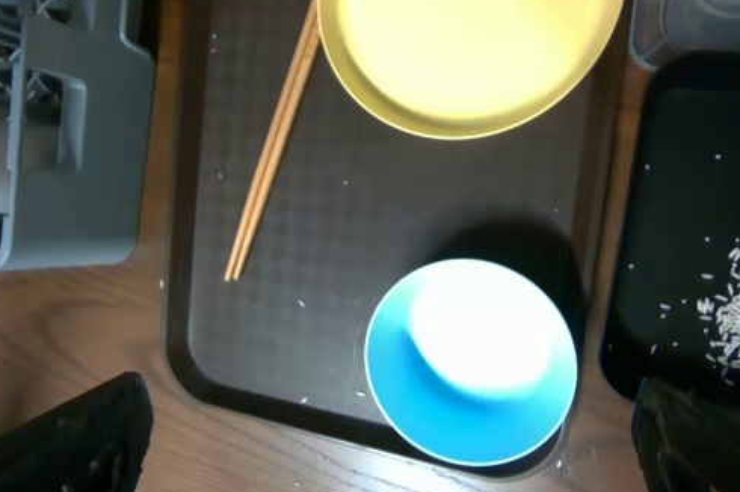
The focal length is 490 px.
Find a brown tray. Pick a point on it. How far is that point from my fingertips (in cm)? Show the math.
Where the fingertips would meet: at (384, 419), depth ≈ 9.5 cm
Brown tray: at (391, 201), depth ≈ 33.4 cm
Forward = object depth - fingertip depth = 33.4 - 9.5 = 23.9 cm
Right of the fingertips ≈ 0.5 cm
Down from the fingertips ≈ -6.0 cm
Distance = sqrt(forward^2 + right^2 + down^2) = sqrt(23.9^2 + 0.5^2 + (-6.0)^2) = 24.6 cm
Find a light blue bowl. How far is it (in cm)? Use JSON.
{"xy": [471, 430], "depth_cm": 30.3}
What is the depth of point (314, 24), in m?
0.341
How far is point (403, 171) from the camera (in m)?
0.331
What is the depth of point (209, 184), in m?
0.375
